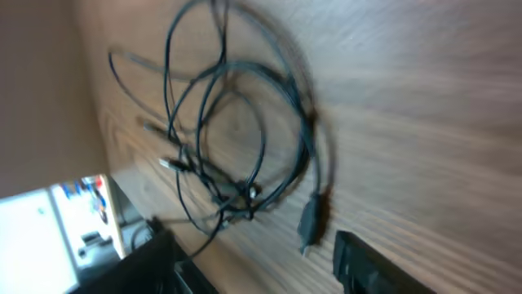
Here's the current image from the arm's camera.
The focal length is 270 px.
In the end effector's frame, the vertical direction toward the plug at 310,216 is down.
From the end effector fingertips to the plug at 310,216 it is 8.4 cm.
